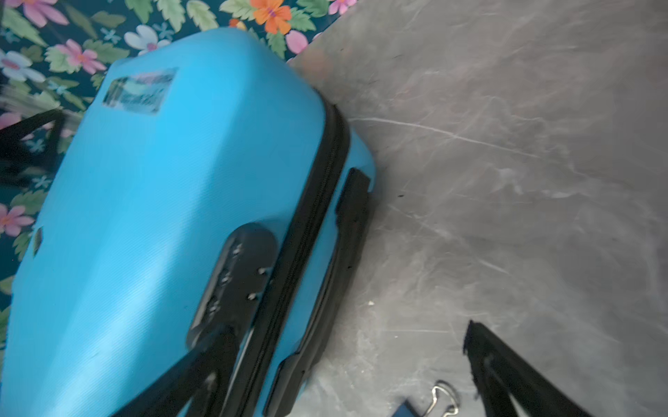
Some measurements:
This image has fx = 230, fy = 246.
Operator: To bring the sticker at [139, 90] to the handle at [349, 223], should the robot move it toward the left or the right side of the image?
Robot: right
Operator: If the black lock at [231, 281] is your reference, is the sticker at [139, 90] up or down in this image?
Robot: up
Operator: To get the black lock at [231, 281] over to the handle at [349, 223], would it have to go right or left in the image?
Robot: right
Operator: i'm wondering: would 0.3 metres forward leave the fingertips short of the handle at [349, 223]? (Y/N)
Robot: N
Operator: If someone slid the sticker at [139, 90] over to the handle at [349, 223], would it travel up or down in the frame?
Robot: down
